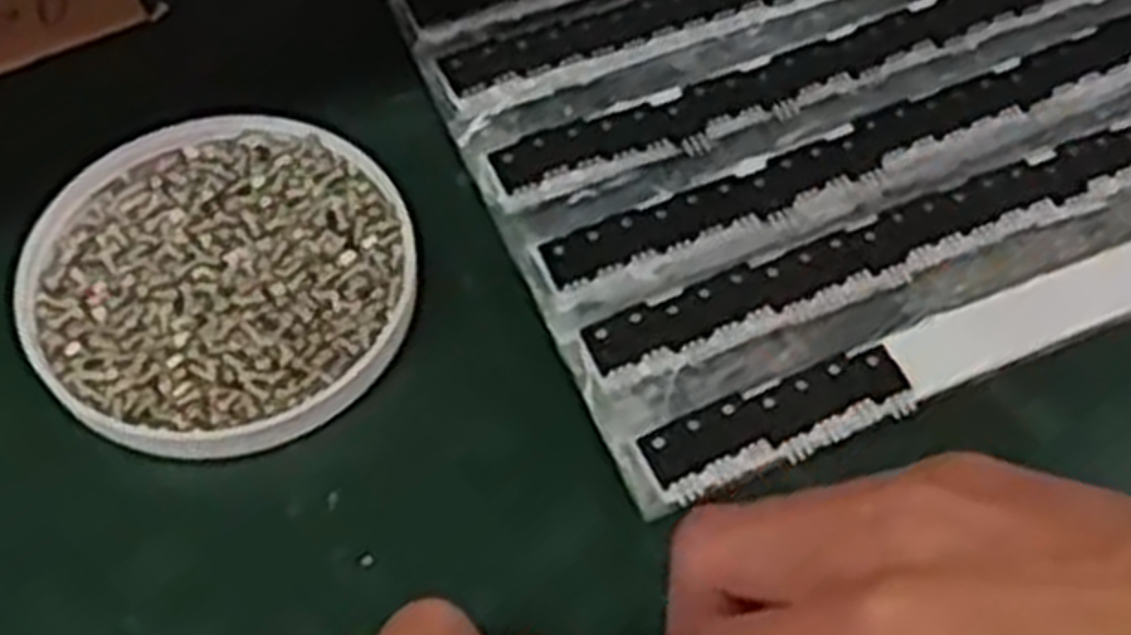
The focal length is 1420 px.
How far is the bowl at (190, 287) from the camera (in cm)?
38.2
